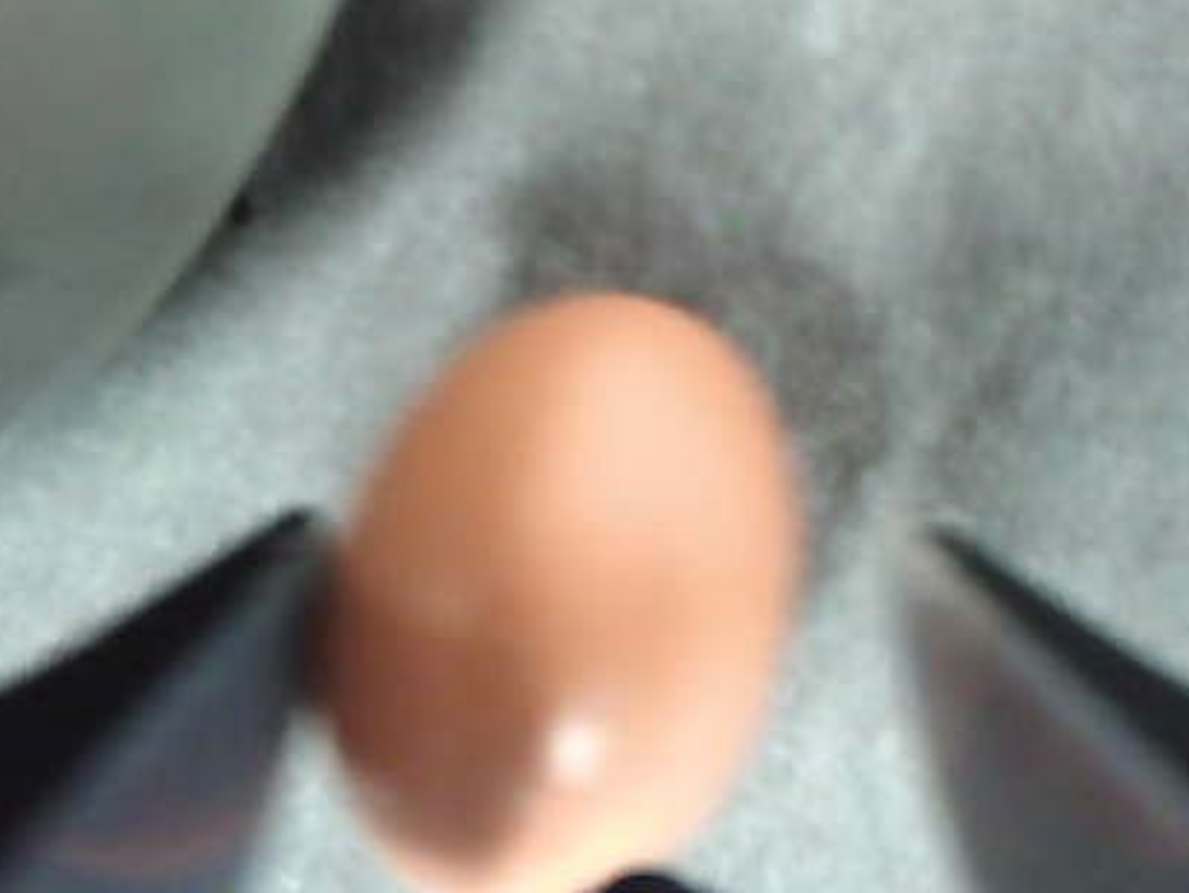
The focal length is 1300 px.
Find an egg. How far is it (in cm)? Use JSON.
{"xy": [564, 581], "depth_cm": 11.1}
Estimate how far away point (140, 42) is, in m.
0.095
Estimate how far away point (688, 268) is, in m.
0.145
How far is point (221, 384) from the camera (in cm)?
15.3
